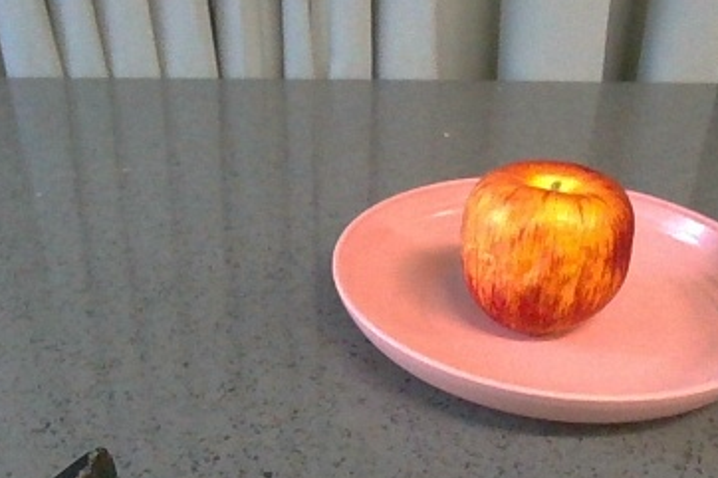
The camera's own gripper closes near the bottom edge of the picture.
**Question:** how much do we shift the wrist sideways to center the fingers on the plate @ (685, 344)
(A) right 4.8 inches
(B) left 4.8 inches
**Answer:** (A) right 4.8 inches

**Question:** Give the distance from the end effector fingertips to the apple.
(A) 8.1 inches
(B) 14.5 inches
**Answer:** (A) 8.1 inches

